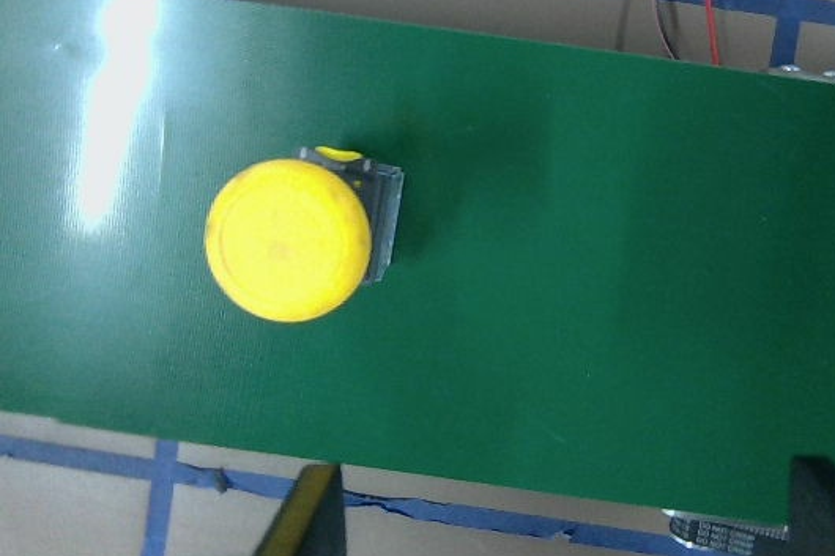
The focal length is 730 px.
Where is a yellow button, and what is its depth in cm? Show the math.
Pixel: (289, 232)
Opposite edges: (212, 203), (362, 278)
Apparent span = √((362 − 212)² + (278 − 203)²) = 168 px
Actual span ≈ 4.4 cm
Distance from the camera = focal length × actual span / apparent span = 730 × 4.4 / 168 = 19.1 cm
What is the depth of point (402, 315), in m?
0.245
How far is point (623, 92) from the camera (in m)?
0.238
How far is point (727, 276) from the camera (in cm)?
24.3
